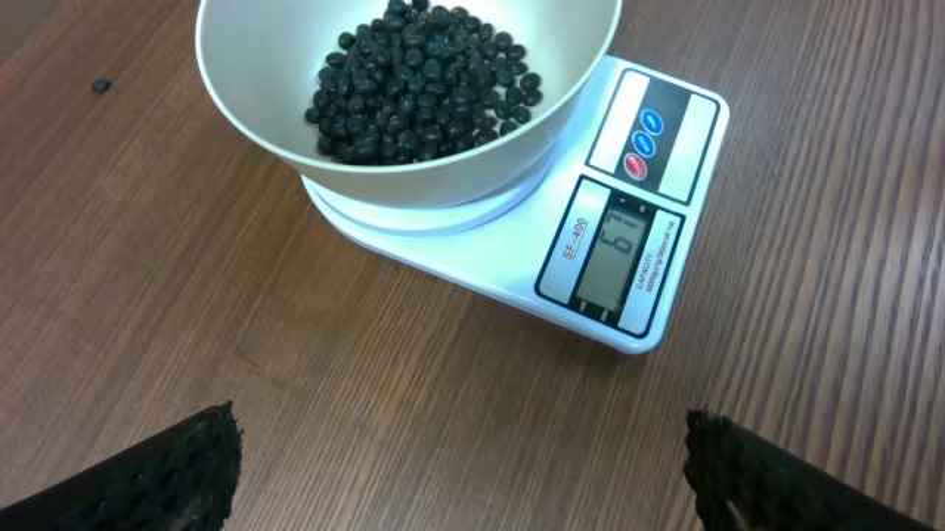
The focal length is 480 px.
(1) At what distance from the camera does the bowl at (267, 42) appear?
(A) 351 millimeters (B) 224 millimeters (C) 143 millimeters
Solution: (B) 224 millimeters
(2) Would the hand remain short of the scale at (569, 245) following a 60 millimeters forward move along its axis?
(A) No (B) Yes
Solution: (B) Yes
(3) Relative to where the hand is now, is the bowl left or right?
(A) right (B) left
Solution: (B) left
(4) Left or right: where is the scale relative to the jaws?
(A) right (B) left
Solution: (A) right
